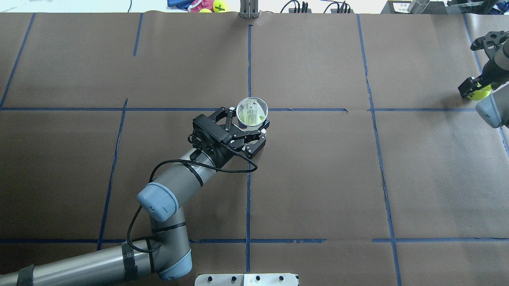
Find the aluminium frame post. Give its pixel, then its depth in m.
(249, 9), 0.993 m
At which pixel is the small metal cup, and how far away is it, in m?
(414, 8), 1.078 m
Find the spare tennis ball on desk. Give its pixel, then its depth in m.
(218, 6), 1.120 m
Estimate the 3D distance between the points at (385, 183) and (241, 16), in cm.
75.5
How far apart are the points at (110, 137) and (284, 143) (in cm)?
53.5
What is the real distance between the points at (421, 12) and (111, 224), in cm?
128.6
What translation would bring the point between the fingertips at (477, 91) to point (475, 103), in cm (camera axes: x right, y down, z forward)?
0.6, 3.5, 1.6
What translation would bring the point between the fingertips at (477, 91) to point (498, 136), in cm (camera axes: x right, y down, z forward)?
4.7, 14.5, -2.2
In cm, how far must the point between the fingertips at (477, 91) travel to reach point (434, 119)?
16.3
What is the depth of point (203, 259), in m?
0.738
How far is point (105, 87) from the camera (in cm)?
92.7
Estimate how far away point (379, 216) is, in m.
0.785
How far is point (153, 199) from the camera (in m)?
0.512
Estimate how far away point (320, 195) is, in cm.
80.1
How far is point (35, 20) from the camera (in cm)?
102.3
